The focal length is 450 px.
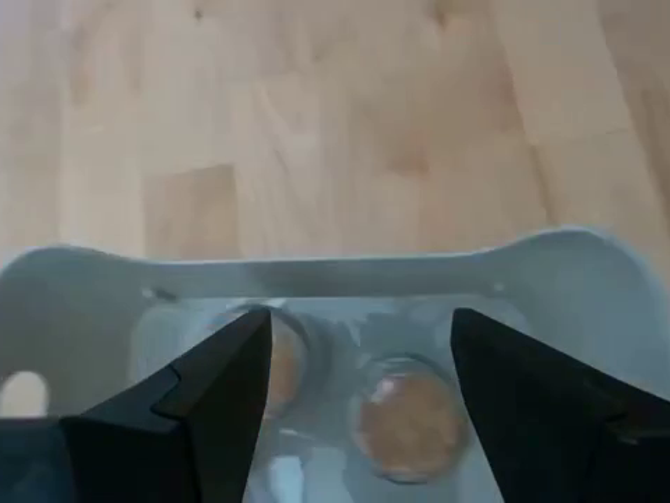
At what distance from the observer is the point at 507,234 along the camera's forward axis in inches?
7.99

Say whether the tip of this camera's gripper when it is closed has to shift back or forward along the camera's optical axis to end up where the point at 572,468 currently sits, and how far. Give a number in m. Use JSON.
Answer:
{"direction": "back", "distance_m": 0.045}

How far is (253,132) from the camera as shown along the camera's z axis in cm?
22.7

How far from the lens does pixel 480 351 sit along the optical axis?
0.299ft

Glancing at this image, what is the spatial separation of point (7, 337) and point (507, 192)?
0.205 metres

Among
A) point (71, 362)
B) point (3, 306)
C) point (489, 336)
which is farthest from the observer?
point (71, 362)

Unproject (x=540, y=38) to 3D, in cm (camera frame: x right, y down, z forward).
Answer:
(10.0, -10.4, 22.3)

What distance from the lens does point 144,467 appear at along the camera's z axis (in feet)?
0.149

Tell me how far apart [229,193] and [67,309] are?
0.292 feet

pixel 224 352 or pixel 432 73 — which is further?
pixel 432 73

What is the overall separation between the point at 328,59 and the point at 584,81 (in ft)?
0.403

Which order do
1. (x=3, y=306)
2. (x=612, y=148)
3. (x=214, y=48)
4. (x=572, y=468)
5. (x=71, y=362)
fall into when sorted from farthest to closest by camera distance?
(x=214, y=48) > (x=612, y=148) > (x=71, y=362) > (x=3, y=306) > (x=572, y=468)

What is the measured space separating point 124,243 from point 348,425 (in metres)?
0.137

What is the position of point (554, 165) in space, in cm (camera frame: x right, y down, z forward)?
(9.9, -3.9, 20.8)

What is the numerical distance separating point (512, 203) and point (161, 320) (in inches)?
6.69

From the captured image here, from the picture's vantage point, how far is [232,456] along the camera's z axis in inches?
2.93

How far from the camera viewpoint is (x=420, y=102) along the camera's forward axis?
22.2 centimetres

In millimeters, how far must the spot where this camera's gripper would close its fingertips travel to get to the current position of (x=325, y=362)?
90

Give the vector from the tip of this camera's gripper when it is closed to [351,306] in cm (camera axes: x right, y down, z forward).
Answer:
(0.1, 0.4, 8.8)

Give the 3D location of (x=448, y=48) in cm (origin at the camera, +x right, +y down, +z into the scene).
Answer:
(5.6, -10.1, 22.7)

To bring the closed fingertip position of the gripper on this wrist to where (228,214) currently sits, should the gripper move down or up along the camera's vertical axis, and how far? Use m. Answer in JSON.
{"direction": "up", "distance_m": 0.038}

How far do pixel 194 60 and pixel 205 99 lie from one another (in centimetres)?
2.5

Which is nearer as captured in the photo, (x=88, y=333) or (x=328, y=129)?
(x=88, y=333)

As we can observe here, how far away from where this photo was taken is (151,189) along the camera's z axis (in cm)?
22.5

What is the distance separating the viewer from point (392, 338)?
0.194 metres

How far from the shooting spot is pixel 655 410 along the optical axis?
0.062m

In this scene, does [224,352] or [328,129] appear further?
[328,129]
